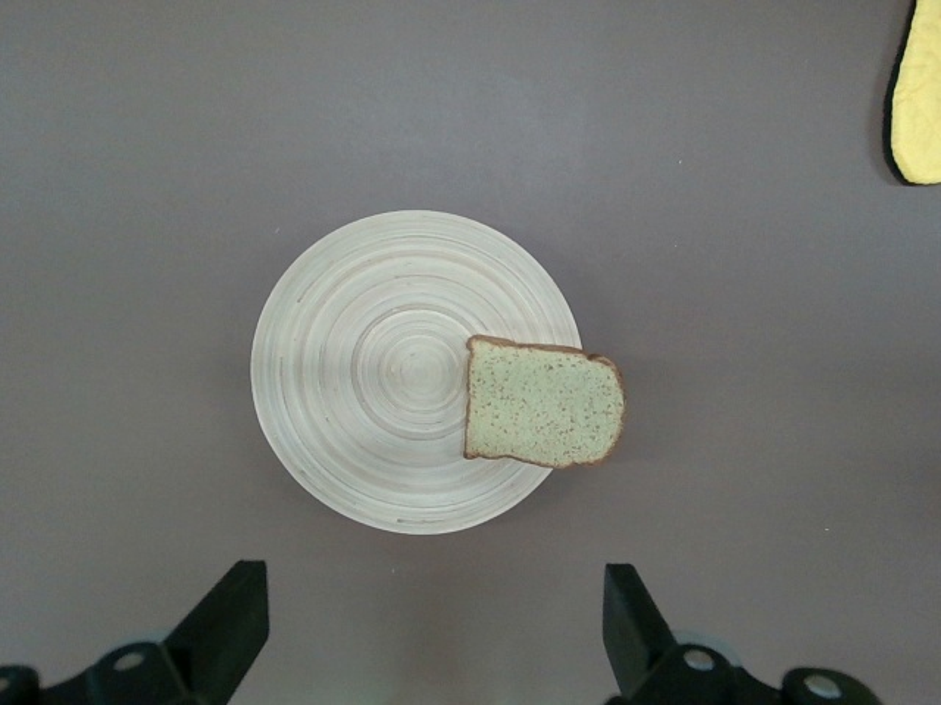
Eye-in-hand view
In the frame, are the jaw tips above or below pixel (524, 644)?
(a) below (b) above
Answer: b
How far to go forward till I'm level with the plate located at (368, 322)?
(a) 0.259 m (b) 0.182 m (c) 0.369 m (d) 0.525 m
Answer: c
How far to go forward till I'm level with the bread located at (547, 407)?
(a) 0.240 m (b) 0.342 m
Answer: b
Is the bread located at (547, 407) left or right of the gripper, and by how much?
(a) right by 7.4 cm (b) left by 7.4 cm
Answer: a
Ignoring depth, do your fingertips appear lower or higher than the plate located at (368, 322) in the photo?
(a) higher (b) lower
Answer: b
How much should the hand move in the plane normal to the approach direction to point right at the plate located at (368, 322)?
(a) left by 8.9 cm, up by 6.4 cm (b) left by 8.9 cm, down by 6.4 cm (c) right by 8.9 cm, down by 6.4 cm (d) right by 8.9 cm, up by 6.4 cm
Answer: a
